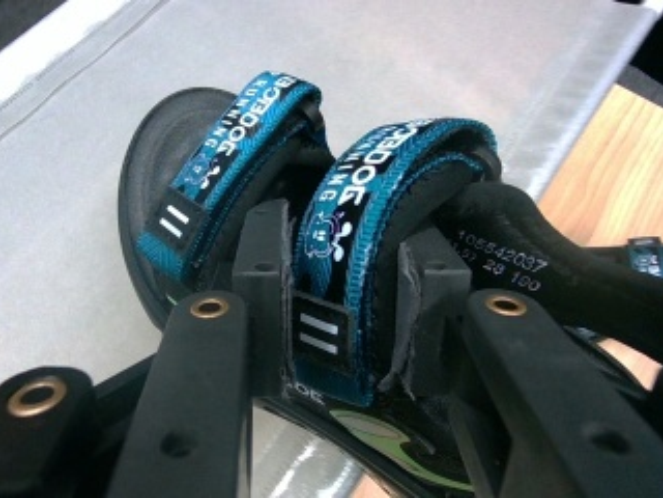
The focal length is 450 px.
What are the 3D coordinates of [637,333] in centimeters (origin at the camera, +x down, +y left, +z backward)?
(1.7, -6.0, -9.2)

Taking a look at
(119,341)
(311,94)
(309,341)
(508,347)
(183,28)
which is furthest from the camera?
(183,28)

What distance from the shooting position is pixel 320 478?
0.165 metres

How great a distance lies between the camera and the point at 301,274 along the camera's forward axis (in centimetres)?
9.9

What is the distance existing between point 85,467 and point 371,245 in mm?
62

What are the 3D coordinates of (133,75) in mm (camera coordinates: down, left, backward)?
(-92, 105, -231)

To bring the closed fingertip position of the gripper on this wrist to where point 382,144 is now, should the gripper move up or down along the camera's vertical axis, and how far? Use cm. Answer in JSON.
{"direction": "up", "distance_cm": 1.9}

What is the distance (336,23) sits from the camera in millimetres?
250

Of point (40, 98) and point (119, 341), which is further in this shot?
point (40, 98)

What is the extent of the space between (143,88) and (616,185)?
1.395 feet

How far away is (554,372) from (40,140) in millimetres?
243

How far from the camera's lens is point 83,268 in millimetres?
193

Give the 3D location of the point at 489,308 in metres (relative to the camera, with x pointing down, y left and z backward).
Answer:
(0.010, -0.027, -0.079)

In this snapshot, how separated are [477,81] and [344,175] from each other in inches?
6.70

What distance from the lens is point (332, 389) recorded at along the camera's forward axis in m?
0.099

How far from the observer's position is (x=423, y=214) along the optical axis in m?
0.103

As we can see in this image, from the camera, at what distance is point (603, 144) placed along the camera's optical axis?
0.459m

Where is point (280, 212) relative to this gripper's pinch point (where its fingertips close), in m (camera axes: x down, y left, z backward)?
(-0.005, 0.011, -0.007)

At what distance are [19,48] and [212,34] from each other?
4.04 inches

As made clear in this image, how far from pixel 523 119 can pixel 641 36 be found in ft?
0.291

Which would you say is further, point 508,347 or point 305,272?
point 305,272

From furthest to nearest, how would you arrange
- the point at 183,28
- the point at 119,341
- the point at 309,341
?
the point at 183,28 → the point at 119,341 → the point at 309,341

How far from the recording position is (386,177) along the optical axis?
0.096m

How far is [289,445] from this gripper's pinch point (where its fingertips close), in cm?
10.0

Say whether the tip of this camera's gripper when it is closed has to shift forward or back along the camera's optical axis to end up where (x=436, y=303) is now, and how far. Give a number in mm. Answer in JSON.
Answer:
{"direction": "back", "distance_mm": 21}

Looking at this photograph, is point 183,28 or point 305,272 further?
point 183,28

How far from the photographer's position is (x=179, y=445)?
0.053 meters
